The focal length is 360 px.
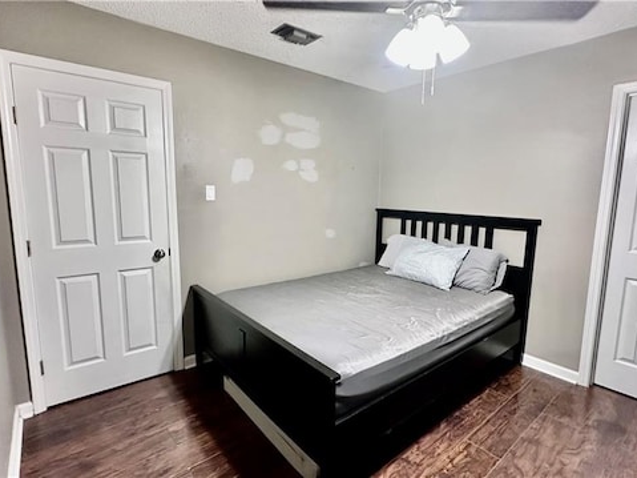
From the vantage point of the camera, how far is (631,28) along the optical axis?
7.22ft

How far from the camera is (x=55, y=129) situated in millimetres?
2117

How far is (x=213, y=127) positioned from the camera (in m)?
2.68

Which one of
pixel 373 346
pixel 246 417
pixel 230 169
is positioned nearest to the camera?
pixel 373 346

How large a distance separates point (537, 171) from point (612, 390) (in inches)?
64.2

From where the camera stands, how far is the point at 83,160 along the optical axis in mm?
2218

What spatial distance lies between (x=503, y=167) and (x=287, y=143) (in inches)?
69.7

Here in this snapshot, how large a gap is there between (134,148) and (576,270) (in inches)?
125

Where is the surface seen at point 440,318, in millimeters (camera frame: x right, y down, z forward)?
(757, 493, 2205)

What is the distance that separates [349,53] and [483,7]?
107cm

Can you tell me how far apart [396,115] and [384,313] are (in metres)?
2.23

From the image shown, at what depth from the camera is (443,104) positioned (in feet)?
10.5

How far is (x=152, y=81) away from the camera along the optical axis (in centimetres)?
239

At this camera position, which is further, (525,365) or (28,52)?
(525,365)

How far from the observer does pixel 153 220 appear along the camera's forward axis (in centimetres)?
250

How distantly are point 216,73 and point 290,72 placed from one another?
65 cm

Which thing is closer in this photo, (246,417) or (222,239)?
(246,417)

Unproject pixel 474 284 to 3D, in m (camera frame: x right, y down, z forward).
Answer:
(1.21, 0.35, 2.77)

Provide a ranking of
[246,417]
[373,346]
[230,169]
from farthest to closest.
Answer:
1. [230,169]
2. [246,417]
3. [373,346]

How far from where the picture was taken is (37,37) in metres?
2.03

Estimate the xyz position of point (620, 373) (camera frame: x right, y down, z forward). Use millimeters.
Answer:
(2074, 922, 2425)

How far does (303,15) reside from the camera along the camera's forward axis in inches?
83.7

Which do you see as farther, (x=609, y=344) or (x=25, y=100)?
(x=609, y=344)
